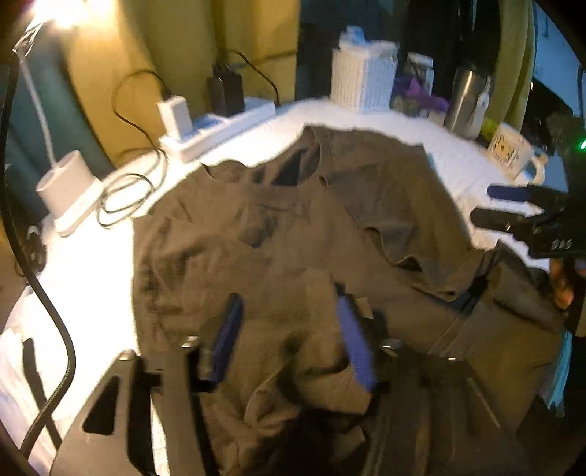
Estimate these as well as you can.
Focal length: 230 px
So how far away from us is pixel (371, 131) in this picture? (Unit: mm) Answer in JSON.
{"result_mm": 290}

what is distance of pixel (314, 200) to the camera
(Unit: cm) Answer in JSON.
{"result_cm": 21.9}

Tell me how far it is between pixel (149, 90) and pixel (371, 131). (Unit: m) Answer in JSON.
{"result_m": 0.326}

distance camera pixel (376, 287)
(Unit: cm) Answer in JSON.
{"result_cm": 16.8}

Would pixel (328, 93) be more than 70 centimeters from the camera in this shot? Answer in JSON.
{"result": false}

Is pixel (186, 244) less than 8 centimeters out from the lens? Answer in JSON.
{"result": false}

